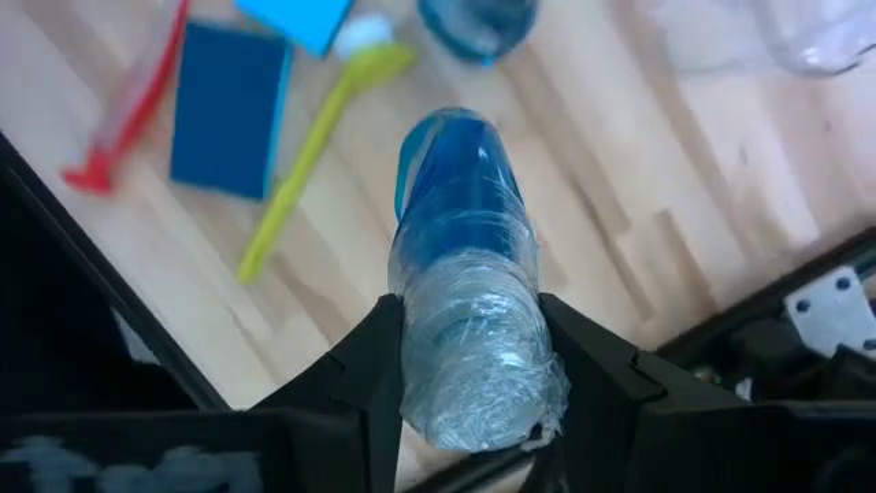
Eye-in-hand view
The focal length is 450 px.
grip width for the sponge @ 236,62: 2.6 inches
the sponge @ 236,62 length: 4.0 inches
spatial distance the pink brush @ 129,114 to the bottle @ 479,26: 9.0 inches
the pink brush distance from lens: 11.0 inches
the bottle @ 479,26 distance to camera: 11.1 inches
